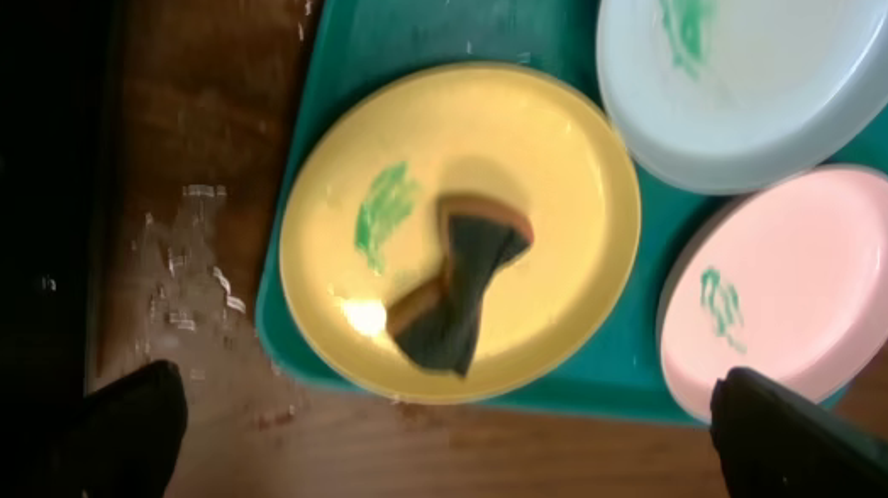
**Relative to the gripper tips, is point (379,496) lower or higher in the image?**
lower

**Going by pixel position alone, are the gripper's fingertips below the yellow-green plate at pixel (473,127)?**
yes

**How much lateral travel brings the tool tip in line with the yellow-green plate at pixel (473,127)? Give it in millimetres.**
right: 11 millimeters

